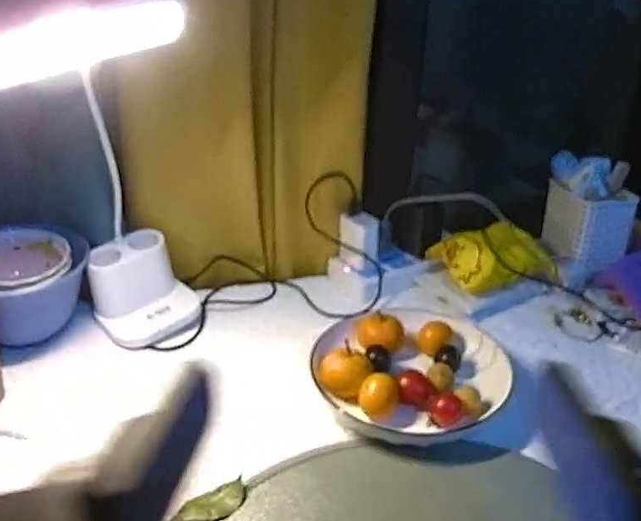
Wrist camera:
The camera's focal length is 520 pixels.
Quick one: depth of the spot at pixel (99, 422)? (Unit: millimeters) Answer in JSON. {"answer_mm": 387}
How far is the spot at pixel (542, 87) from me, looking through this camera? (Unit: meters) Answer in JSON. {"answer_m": 0.751}
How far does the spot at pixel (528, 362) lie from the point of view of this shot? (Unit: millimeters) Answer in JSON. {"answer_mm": 480}
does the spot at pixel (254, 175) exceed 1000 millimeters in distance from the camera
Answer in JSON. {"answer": false}
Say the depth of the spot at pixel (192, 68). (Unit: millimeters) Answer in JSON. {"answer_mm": 457}
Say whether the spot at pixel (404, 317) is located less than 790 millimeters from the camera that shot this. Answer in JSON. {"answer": true}
